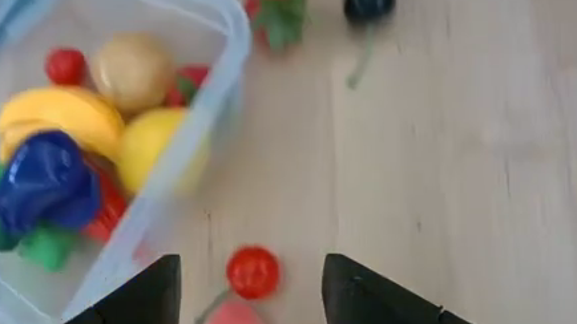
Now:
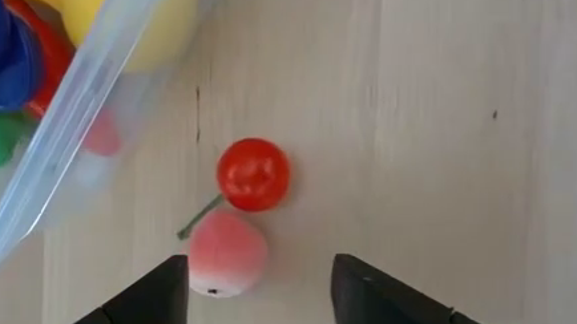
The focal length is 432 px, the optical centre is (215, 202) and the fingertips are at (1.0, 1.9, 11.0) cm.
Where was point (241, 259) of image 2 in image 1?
out of view
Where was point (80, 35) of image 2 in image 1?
[135, 176]
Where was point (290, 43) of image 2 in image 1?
[274, 181]
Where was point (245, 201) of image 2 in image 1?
[247, 291]
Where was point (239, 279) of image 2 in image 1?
out of view
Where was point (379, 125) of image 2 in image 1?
[339, 236]
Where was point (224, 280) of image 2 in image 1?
out of view
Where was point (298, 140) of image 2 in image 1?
[284, 247]
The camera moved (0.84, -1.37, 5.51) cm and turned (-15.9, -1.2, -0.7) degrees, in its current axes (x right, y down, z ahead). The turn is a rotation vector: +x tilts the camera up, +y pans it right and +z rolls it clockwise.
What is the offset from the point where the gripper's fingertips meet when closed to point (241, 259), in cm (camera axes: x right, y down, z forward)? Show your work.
In image 1: out of view, so can't triangulate
Depth ≈ 14.1 cm
Right of the camera = (x - centre x) * depth / focal length = (241 - 215) * 14.1 / 432 = 0.8 cm
Down from the camera = (y - centre y) * depth / focal length = (259 - 202) * 14.1 / 432 = 1.9 cm
Offset = (right, down, depth) - fingertips = (0.8, 1.9, 14.1) - (1.0, 1.9, 11.0) = (-0.2, 0.0, 3.1) cm
Between the fingers? no
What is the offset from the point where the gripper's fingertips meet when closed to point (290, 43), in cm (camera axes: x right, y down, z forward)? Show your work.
In image 1: (274, 181)
Lens distortion: small, but the shift is too small to rely on once the turn is undone
Depth ≈ 15.7 cm
Right of the camera = (x - centre x) * depth / focal length = (290 - 215) * 15.7 / 432 = 2.7 cm
Down from the camera = (y - centre y) * depth / focal length = (43 - 202) * 15.7 / 432 = -5.8 cm
Offset = (right, down, depth) - fingertips = (2.7, -5.8, 15.7) - (1.0, 1.9, 11.0) = (1.7, -7.7, 4.7) cm
Between the fingers? no
